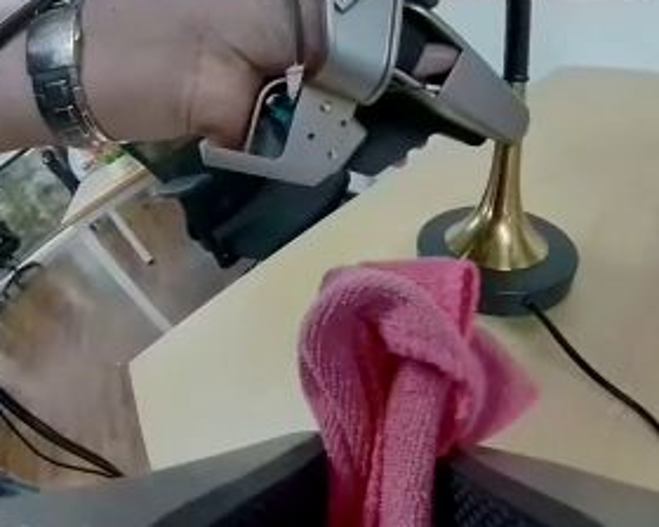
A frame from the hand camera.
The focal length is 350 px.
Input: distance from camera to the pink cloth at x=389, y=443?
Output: ~3.4 inches
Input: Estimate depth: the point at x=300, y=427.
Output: ~9.9 inches
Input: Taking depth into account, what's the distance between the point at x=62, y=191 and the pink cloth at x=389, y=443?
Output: ~187.9 inches
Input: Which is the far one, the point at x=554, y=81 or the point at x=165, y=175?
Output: the point at x=165, y=175
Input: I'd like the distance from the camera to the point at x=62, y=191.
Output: ~142.8 inches
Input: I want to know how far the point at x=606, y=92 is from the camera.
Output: ~18.8 inches
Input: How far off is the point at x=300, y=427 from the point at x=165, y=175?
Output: ~49.4 inches
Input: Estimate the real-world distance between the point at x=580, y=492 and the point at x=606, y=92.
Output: ~27.7 inches
